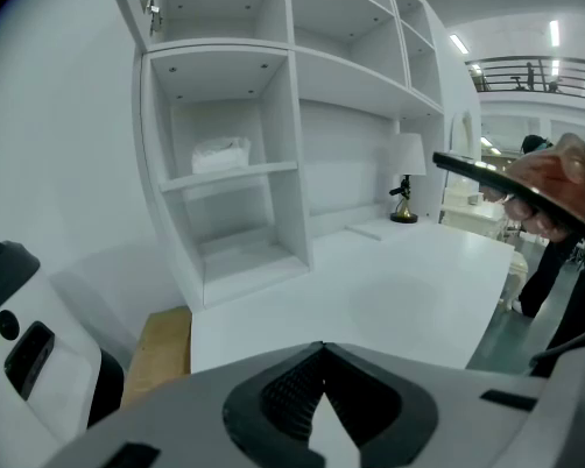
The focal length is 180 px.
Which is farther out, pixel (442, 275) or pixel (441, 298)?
Pixel (442, 275).
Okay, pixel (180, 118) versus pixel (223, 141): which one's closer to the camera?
Pixel (223, 141).
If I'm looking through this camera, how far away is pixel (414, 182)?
Approximately 31.4 in.
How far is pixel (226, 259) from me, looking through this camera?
Approximately 22.7 in.
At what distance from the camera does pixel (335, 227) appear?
Approximately 29.6 in.
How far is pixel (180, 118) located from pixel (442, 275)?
Approximately 33.3 in.
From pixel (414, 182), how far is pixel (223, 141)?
Approximately 36.2 in.
